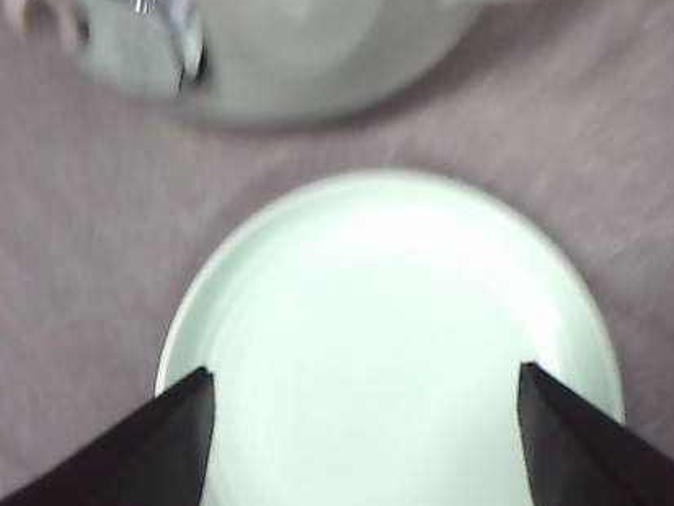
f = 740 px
Relative to the camera, point 394,12 sits at a depth of 27.8 centimeters.
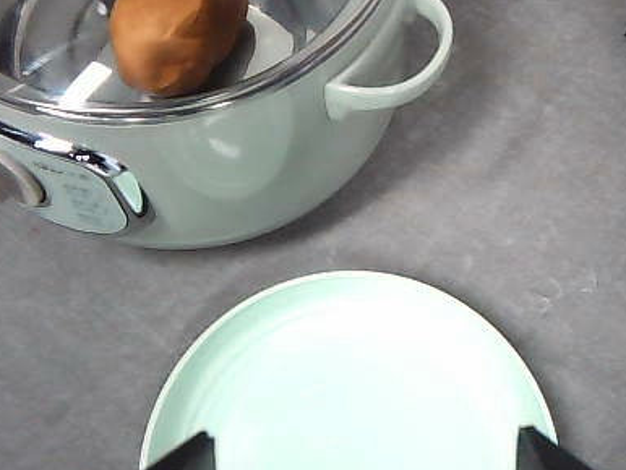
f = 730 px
Relative to the camera, the potato at pixel 177,13 sits at a depth of 37.4 centimeters.
